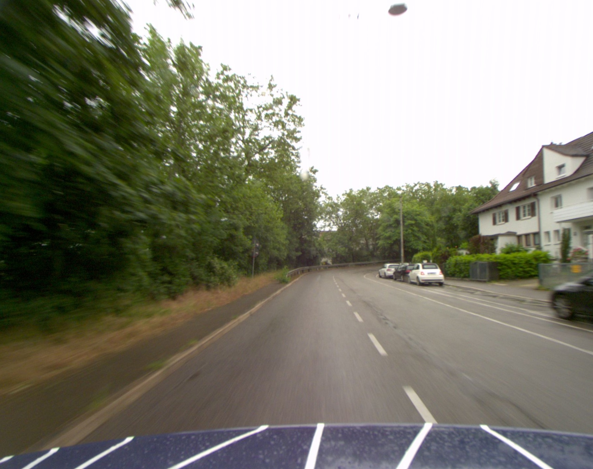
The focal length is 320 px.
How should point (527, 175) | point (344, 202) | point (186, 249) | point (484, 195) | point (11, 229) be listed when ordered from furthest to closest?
point (344, 202)
point (484, 195)
point (527, 175)
point (186, 249)
point (11, 229)

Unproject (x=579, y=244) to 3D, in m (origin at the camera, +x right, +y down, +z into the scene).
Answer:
(21.14, 0.74, 22.08)

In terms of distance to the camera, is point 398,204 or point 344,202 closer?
point 398,204

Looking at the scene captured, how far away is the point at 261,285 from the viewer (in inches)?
776

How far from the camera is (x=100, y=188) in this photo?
5.33m

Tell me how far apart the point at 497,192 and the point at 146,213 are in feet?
144

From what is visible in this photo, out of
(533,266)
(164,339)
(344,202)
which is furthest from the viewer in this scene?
(344,202)

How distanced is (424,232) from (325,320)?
42.3m

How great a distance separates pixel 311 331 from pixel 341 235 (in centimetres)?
5508

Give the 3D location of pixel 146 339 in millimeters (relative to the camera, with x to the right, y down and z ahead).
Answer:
(-3113, 2226, 6778)

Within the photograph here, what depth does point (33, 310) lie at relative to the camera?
654 centimetres

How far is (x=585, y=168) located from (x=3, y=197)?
3235 centimetres

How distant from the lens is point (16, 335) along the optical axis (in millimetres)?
5702

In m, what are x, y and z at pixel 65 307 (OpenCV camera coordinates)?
(-4.68, 1.52, 6.81)

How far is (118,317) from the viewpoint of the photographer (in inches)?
333

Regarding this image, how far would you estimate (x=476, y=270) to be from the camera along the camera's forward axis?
20223 millimetres

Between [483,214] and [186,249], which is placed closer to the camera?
[186,249]

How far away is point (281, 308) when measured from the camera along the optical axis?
1177cm

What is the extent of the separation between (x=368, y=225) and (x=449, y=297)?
167 ft

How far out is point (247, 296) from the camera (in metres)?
15.3

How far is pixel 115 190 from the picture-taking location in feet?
17.7

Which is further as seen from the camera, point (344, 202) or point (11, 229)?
point (344, 202)

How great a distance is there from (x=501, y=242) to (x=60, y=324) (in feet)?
108
